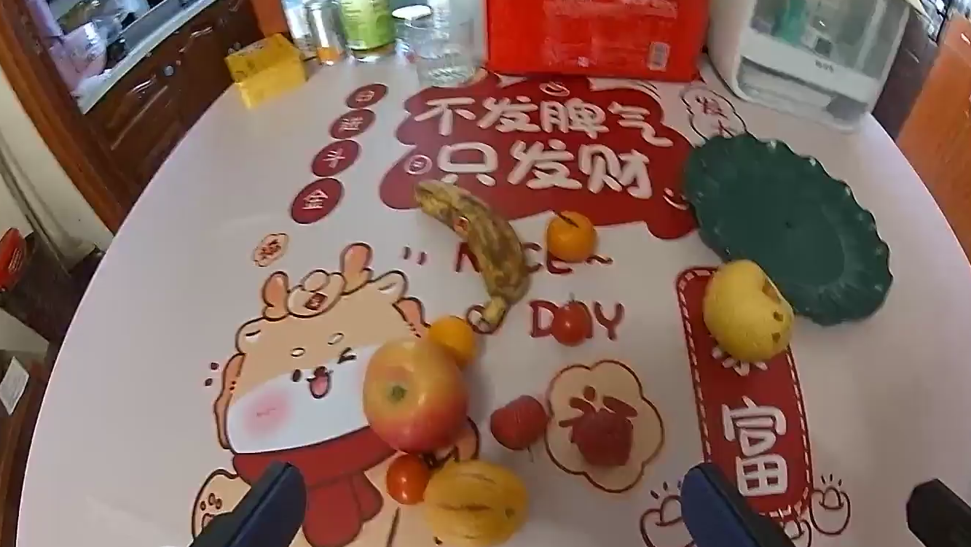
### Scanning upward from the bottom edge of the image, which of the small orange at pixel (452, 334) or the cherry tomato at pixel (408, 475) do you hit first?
the cherry tomato

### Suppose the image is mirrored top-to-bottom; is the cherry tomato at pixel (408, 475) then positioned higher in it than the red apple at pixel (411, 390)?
yes

